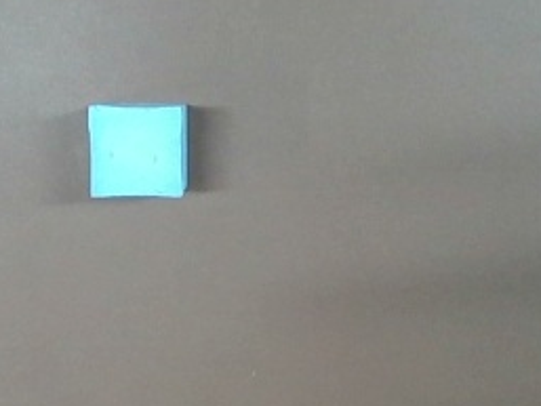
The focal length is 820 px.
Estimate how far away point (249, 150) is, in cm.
58.3
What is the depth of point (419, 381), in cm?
61.8
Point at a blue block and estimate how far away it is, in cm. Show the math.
Location: (135, 141)
Edge pixels: (91, 151), (186, 151)
Size in the image = 186 - 91 = 95 px
True size ≈ 6.1 cm
Distance = focal length · true size / size in the image = 820 · 6.1 / 95 = 52.7 cm
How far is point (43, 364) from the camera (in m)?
0.625
